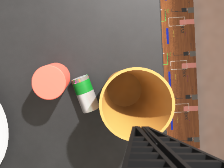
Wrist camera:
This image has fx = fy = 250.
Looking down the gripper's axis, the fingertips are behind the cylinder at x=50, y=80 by 15.0 centimeters.
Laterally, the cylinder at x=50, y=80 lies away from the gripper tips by 7.6 centimeters left.
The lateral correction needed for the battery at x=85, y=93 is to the left.
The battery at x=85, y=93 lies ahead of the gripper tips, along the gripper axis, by 18.6 centimeters.
